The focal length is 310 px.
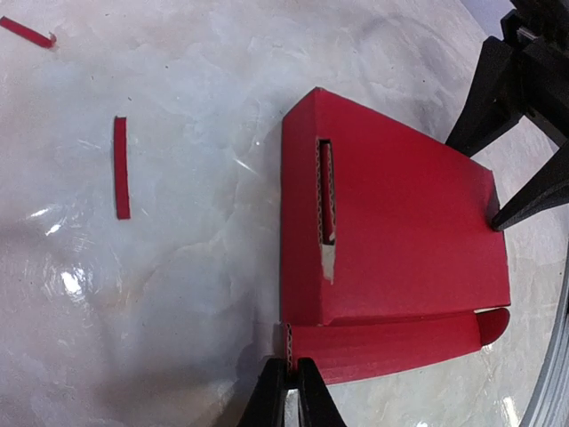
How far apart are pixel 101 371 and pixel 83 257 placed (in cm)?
3.4

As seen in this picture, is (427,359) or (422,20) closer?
(427,359)

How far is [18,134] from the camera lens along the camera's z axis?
77mm

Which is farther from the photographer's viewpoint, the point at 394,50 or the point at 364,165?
the point at 394,50

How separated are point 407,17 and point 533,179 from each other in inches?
7.59

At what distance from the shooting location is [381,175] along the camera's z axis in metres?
0.108

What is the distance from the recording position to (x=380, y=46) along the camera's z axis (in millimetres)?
184

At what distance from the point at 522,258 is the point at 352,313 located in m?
0.213

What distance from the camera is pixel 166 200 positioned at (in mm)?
97

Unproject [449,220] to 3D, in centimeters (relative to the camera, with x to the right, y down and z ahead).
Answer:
(6.9, 0.3, 12.0)

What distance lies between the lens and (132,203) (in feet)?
0.299

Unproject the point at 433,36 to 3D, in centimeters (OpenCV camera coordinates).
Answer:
(13.9, -16.6, 24.0)

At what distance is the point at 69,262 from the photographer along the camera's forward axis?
0.077 m

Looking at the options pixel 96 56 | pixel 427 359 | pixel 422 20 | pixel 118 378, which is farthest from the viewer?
pixel 422 20

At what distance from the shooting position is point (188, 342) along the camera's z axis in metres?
0.088

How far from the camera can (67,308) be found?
0.074 meters

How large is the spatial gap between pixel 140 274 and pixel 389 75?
17.7 centimetres

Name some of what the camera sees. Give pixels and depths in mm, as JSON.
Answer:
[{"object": "paper box", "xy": [400, 223], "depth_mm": 106}]
